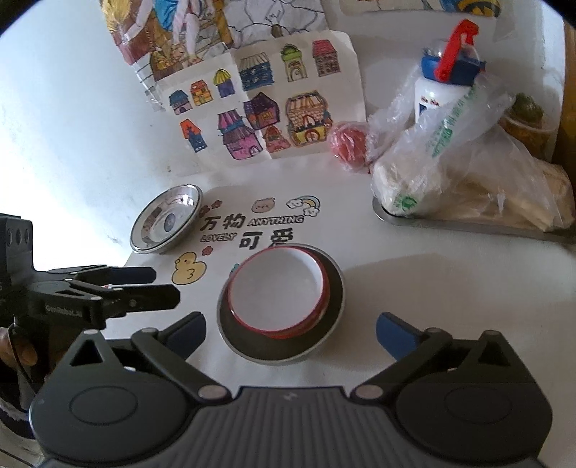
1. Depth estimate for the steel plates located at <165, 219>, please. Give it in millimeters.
474 millimeters.
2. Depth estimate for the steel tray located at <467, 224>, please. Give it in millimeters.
263 millimeters.
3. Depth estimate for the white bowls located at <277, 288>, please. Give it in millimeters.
242 millimeters.
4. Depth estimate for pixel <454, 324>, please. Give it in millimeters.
215 millimeters.
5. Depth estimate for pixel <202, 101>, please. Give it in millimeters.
424 millimeters.
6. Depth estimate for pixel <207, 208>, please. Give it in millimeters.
467 millimeters.
